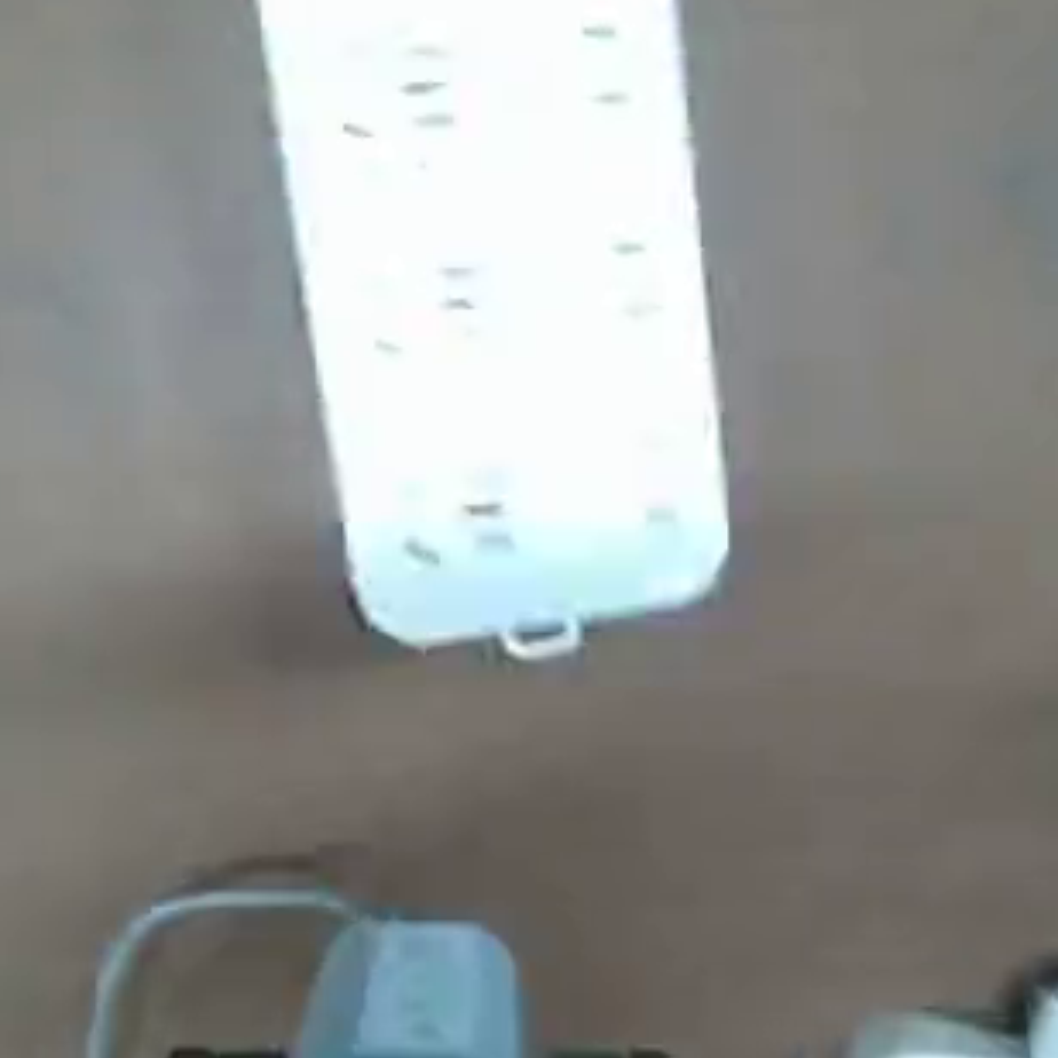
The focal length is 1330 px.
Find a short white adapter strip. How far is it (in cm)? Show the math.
Position in the image: (468, 25)
Edge pixels: (305, 268), (695, 229)
Size in pixels = √((695 - 305)² + (268 - 229)²) = 392 px
True size ≈ 7.9 cm
Depth = focal length · true size / size in pixels = 1330 · 7.9 / 392 = 26.8 cm
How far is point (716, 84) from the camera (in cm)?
28.4
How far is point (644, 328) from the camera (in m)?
0.271
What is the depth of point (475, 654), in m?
0.304
